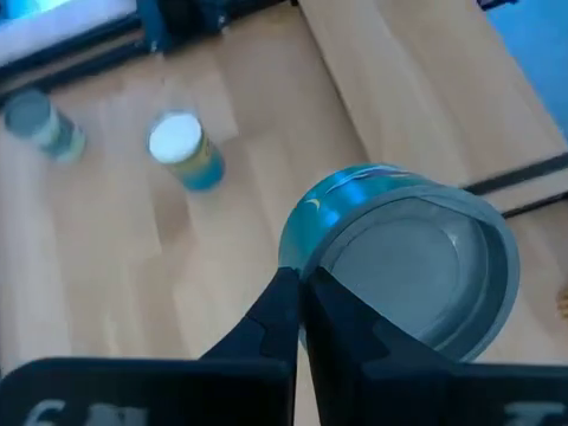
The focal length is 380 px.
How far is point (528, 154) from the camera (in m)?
0.405
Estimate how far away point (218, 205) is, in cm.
49.7
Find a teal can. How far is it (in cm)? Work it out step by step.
Position in the image: (410, 238)
Endpoints: (307, 192), (512, 303)
Span in pixels = √((512 - 307)² + (303 - 192)²) = 233 px
Actual span ≈ 7.2 cm
Distance from the camera = focal length · actual span / span in pixels = 380 · 7.2 / 233 = 11.7 cm
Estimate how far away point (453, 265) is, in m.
0.123
